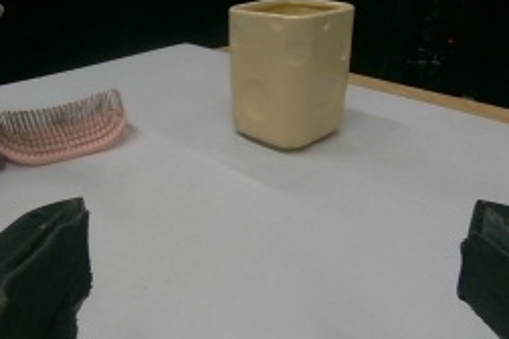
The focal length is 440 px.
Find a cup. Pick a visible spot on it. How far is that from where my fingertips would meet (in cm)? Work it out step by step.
Where the fingertips would meet: pixel (264, 223), depth ≈ 11.2 cm
Cup: pixel (291, 67), depth ≈ 32.9 cm
Ahead = object depth - fingertip depth = 32.9 - 11.2 = 21.7 cm
Right of the fingertips ≈ 3.8 cm
Down from the fingertips ≈ -10.4 cm
Total distance = √(ahead² + right² + down²) = √(21.7² + 3.8² + (-10.4)²) = 24.4 cm
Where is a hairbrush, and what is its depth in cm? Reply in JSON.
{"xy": [53, 128], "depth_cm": 40.4}
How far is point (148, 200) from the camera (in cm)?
31.6
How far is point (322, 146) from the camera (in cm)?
38.1
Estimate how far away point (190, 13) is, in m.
1.323
